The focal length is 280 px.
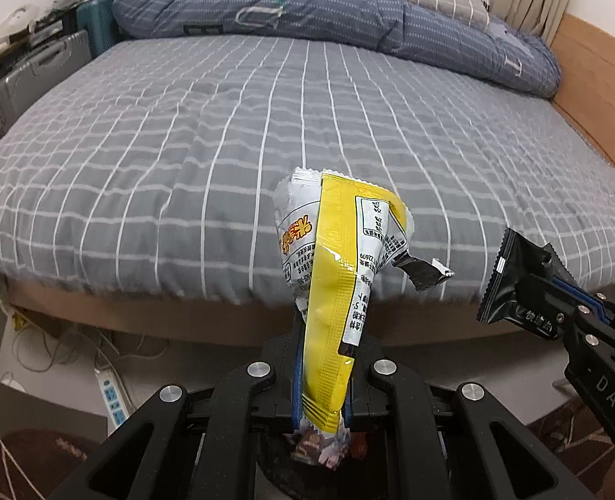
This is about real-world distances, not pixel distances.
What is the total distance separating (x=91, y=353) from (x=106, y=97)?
2.142ft

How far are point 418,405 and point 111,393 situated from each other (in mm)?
780

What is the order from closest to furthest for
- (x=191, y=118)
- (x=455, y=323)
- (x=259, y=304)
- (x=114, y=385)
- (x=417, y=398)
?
(x=417, y=398) → (x=259, y=304) → (x=191, y=118) → (x=455, y=323) → (x=114, y=385)

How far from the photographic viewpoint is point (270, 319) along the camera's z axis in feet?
1.14

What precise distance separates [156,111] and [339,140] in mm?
281

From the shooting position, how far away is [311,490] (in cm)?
33.8

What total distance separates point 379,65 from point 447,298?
2.282 ft

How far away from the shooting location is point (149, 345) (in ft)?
2.13

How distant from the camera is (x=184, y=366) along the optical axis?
63.3 centimetres

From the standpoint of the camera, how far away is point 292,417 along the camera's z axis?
64mm

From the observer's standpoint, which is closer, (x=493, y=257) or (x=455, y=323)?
(x=493, y=257)

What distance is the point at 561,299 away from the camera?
10.3 centimetres

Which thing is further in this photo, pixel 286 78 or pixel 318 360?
pixel 286 78

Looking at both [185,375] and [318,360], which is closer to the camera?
[318,360]

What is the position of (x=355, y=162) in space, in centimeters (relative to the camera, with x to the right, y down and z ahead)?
(5.5, -10.1, 31.5)

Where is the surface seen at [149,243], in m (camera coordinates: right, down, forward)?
(-0.149, -0.006, 0.239)

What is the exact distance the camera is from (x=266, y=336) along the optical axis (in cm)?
40.4

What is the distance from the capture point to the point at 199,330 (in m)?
0.39

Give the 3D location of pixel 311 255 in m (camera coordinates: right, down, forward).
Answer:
(0.001, 0.002, 0.097)

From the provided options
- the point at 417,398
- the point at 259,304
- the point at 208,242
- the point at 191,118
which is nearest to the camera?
the point at 417,398

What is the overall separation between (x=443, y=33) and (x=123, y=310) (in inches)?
45.04

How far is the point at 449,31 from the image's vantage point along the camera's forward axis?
2.189 ft

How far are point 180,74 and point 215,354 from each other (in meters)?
0.66
